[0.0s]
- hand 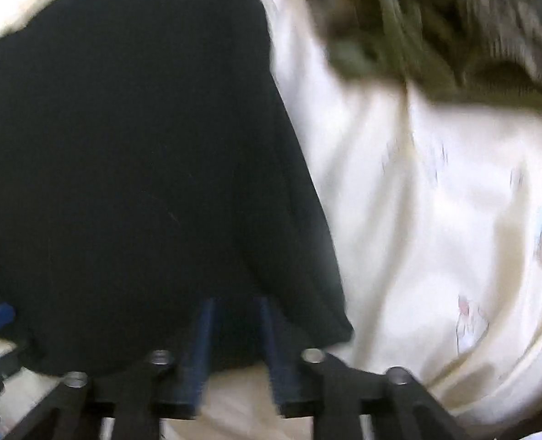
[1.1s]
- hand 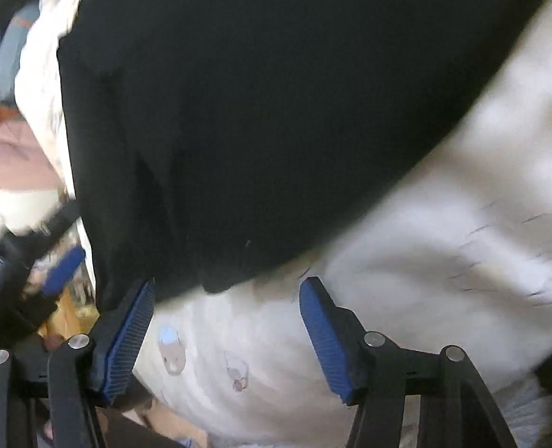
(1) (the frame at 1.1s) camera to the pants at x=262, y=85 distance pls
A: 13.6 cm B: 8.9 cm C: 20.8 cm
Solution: A
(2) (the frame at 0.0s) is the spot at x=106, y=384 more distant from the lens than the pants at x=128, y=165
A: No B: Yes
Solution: A
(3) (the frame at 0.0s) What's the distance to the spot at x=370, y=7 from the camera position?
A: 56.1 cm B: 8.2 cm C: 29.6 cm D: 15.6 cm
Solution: D
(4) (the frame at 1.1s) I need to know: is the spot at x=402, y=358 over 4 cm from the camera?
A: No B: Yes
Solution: B
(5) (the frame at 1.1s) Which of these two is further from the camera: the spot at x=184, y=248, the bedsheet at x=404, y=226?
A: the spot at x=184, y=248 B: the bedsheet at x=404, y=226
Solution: A
